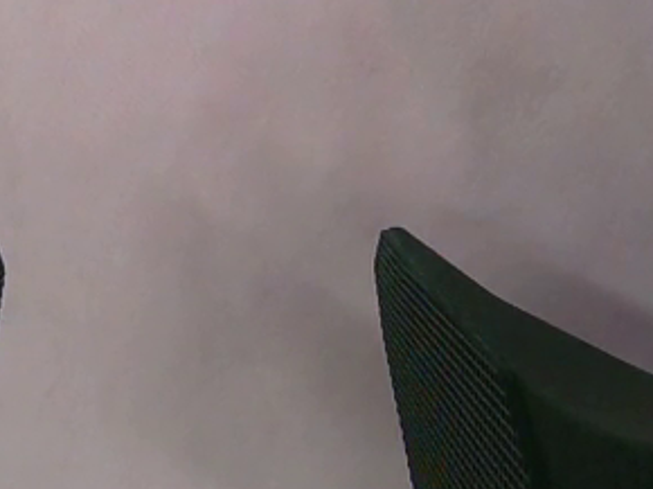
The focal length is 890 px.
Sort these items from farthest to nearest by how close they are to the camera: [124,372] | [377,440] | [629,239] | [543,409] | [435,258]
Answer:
[124,372]
[377,440]
[629,239]
[435,258]
[543,409]

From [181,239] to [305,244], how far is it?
0.111 feet

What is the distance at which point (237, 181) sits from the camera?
20.7 centimetres

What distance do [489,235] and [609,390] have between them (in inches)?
3.89

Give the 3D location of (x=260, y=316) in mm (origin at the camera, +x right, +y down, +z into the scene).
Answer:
(-16, 16, 211)

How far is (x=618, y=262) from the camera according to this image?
17.5 cm

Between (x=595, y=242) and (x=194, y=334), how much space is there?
0.096 meters

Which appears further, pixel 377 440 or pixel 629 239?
pixel 377 440

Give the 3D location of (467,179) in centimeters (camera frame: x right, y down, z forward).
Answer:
(2.8, -1.4, 18.4)

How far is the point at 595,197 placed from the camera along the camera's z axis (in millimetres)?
174

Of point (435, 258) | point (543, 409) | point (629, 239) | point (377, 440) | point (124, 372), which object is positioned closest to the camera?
point (543, 409)

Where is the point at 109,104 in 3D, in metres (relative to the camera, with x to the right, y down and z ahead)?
(-0.055, -0.035, 0.220)

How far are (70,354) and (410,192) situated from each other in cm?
10.7

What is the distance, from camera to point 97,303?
232 millimetres

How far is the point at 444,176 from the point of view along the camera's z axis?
18.6cm

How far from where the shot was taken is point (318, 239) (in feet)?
0.660

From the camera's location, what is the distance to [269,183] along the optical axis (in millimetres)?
204

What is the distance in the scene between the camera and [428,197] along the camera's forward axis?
0.617ft

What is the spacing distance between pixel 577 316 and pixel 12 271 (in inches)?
5.88

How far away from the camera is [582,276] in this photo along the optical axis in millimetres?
178

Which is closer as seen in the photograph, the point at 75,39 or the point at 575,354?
the point at 575,354

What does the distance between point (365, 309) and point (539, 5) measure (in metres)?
0.073

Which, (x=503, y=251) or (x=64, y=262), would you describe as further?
(x=64, y=262)
